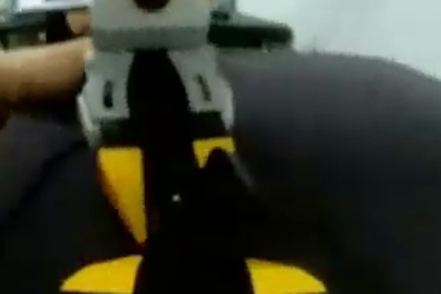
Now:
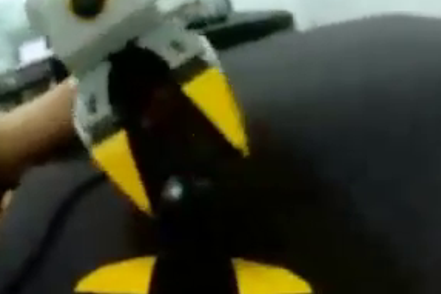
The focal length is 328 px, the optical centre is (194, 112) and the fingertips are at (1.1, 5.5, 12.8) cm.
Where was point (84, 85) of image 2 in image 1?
[100, 64]
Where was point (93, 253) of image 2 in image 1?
[65, 231]
